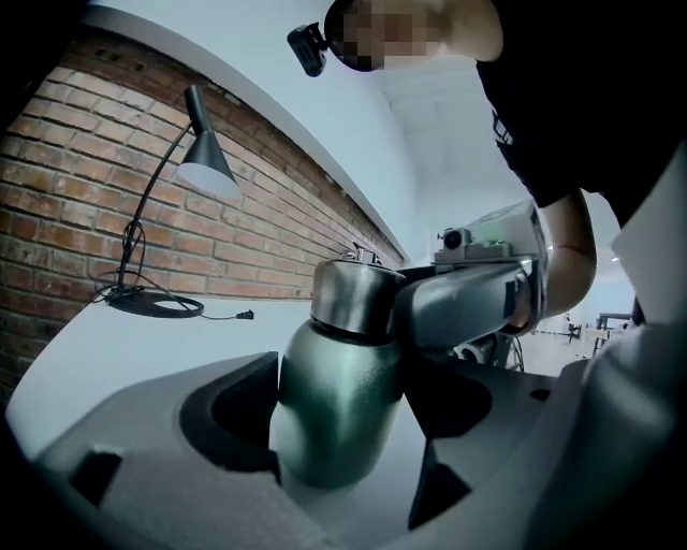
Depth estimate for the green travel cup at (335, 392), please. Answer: 0.07 meters
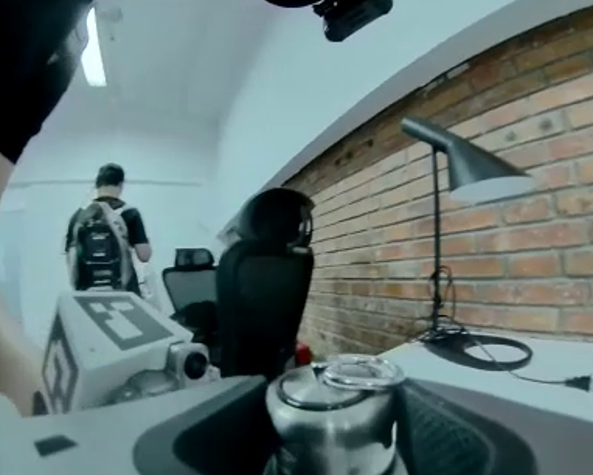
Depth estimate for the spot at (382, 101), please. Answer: 0.65 meters
